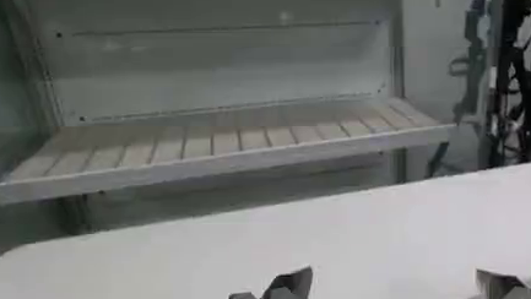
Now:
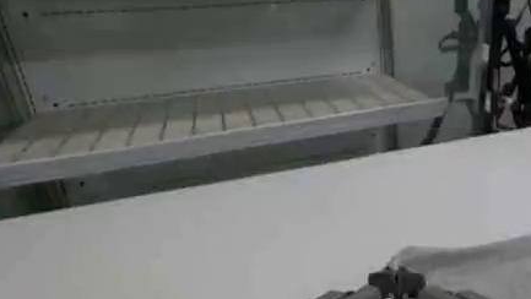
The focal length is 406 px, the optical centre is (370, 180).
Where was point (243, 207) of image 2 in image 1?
[261, 236]
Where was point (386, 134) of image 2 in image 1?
[396, 153]
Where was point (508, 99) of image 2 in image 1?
[514, 124]
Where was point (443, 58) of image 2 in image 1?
[452, 81]
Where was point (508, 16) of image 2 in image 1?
[516, 44]
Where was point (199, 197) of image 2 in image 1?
[221, 225]
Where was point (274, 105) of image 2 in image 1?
[288, 126]
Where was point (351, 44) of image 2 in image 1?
[363, 67]
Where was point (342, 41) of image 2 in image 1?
[355, 63]
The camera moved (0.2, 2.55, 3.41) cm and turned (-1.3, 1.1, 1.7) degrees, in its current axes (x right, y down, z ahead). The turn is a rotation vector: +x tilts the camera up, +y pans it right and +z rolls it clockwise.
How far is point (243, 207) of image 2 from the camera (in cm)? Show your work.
Same point in image 1: (261, 236)
Lens distortion: small
Without the rotation = (261, 236) rotated by (1.3, -1.1, -1.7) degrees = (255, 230)
Disparity in y = 230 - 207 = 23 px
Pixels from centre = 230 - 180 = 50 px
Depth = (focal length * move down - pixels from centre * move ahead) / disparity = (406 * 2.55 - 50 * 3.41) / 23 = (1035.3 - 170.5) / 23 = 864.8 / 23 = 37.6 cm
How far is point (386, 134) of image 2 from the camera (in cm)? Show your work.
Same point in image 1: (396, 153)
Lens distortion: small
Without the rotation = (396, 153) rotated by (1.3, -1.1, -1.7) degrees = (387, 143)
Disparity in y = 143 - 134 = 9 px, too small to triangulate
Depth by eye ≈ 126.6 cm
